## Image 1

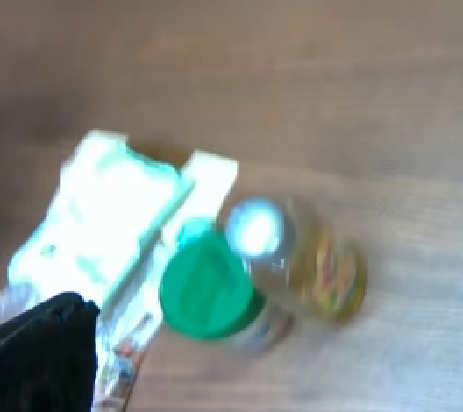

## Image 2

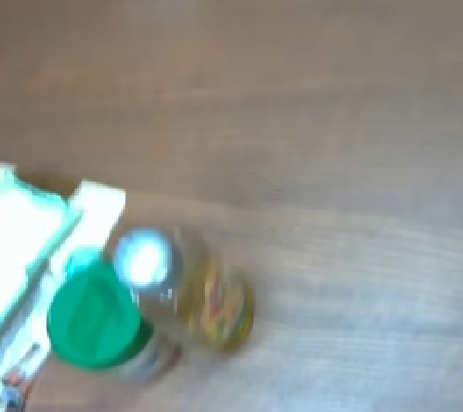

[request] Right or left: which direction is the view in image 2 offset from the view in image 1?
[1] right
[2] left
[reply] 1
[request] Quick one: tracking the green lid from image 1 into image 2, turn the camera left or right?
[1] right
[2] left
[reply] 2
